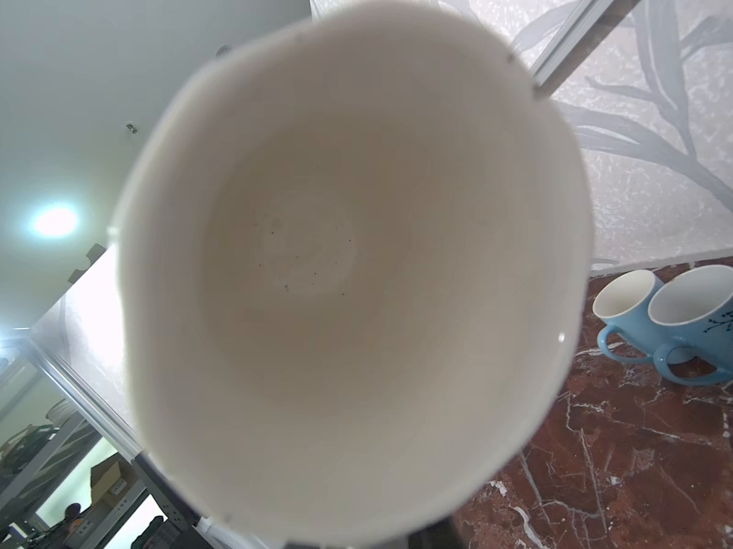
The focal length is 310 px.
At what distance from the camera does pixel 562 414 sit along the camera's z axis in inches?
20.03

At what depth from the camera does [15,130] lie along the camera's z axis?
142.0cm

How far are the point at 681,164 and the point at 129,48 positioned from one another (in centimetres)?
218.5

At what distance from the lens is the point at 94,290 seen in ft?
2.566

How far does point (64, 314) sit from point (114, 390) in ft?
0.717

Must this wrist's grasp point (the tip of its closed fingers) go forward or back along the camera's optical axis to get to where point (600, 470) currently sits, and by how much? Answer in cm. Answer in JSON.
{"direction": "forward", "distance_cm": 30.2}

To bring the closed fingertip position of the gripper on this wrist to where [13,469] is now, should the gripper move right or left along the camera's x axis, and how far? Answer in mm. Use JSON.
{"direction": "left", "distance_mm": 2044}

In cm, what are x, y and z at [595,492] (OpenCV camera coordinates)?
(28.6, 25.5, 37.9)

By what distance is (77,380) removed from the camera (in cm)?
74.9

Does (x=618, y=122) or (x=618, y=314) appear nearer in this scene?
(x=618, y=314)

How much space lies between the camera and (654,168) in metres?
0.486

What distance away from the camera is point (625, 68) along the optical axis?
1.383 feet

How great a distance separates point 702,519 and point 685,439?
80 mm

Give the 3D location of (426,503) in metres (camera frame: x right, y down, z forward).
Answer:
(0.012, 0.043, 0.062)

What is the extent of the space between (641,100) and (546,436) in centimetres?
49.5

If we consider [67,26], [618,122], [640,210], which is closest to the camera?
[618,122]

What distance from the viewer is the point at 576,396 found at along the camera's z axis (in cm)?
51.0

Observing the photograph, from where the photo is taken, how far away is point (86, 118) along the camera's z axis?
159.9 cm

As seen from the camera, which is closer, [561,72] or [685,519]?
[685,519]

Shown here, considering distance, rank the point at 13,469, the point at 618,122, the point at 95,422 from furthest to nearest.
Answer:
the point at 13,469 > the point at 95,422 > the point at 618,122

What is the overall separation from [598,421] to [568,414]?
2.12 inches

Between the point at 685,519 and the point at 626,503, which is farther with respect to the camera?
the point at 626,503

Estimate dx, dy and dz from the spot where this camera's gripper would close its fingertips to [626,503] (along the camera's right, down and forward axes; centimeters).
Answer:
(29.6, 19.2, 25.0)

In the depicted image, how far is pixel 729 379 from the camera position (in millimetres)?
324

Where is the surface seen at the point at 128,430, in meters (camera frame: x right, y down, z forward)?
(-0.570, 0.351, 0.744)

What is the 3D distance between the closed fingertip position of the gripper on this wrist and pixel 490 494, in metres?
0.558

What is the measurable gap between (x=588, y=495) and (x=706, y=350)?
0.213 meters
